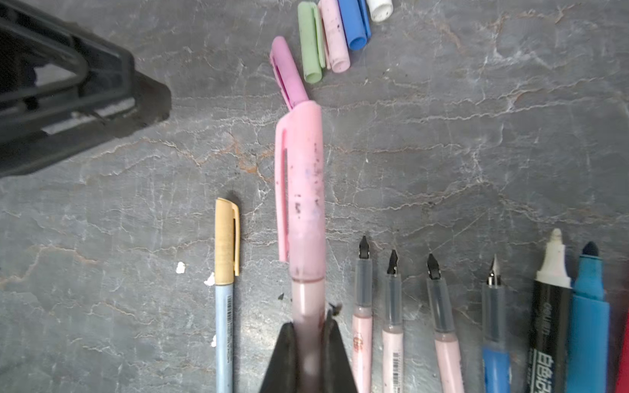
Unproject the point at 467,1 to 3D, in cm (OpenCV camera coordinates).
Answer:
(10.0, -11.9, 17.1)

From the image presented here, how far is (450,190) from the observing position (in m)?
0.161

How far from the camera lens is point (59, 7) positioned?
28.1 centimetres

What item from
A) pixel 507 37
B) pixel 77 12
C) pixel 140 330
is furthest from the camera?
pixel 77 12

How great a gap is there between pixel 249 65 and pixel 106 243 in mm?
193

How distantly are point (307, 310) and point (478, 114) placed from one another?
0.499ft

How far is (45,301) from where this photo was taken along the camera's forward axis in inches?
9.22

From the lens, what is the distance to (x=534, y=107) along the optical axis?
6.11 inches

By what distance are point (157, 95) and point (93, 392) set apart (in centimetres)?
24.2

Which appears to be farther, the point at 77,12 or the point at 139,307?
the point at 77,12

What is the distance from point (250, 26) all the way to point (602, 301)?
27.4 cm

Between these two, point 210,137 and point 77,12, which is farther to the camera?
point 77,12

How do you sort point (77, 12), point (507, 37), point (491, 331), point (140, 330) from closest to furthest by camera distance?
point (491, 331)
point (507, 37)
point (140, 330)
point (77, 12)

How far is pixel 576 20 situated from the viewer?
155 millimetres

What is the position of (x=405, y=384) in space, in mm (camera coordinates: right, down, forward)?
(54, 104, 156)

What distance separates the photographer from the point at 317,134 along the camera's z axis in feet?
0.292

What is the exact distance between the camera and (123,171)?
0.228 meters

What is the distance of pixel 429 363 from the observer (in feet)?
0.505

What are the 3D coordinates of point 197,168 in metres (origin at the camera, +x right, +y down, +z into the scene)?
(-0.096, -0.021, 0.208)

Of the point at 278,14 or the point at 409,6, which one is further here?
the point at 278,14

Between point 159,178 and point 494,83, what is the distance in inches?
10.03

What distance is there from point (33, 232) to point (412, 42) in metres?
0.380

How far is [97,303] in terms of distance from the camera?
218mm
